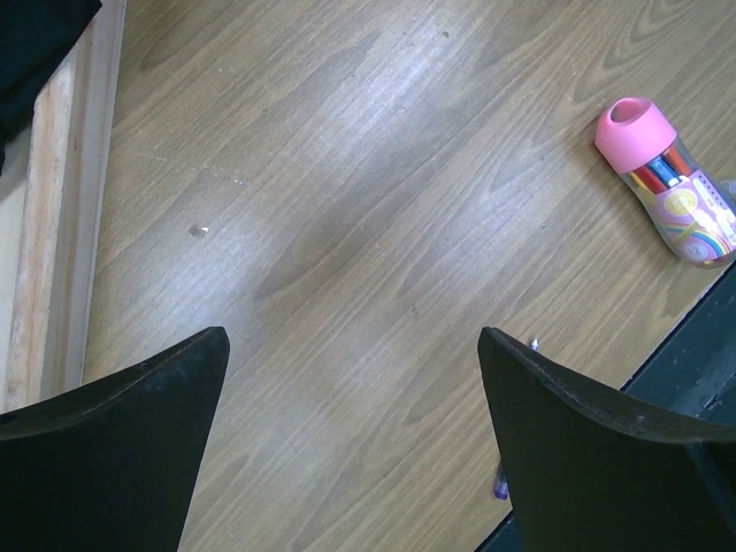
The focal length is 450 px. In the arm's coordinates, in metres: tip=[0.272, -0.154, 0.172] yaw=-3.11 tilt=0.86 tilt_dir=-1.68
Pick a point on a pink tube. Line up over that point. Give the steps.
Pink tube: at (667, 184)
Going straight down, the gripper lands at: (324, 304)
Error right in the picture ≈ 0.230 m
Error up in the picture ≈ 0.080 m
Picture right, in the arm's axes = (cos(yaw), sin(yaw)) = (cos(-3.11), sin(-3.11)) = (-1.000, -0.032)
Picture up, in the arm's axes = (-sin(yaw), cos(yaw)) = (0.032, -1.000)
Move = error right × picture right + error up × picture up = 0.230 × (-1.000, -0.032) + 0.080 × (0.032, -1.000) = (-0.227, -0.087) m
Goal = tip + move = (0.272, -0.154) + (-0.227, -0.087) = (0.045, -0.241) m
Length of the move = √((-0.227)² + (-0.087)²) = 0.243 m
Lined up to begin with (within 0.02 m)? 0.243 ≥ 0.02, so no
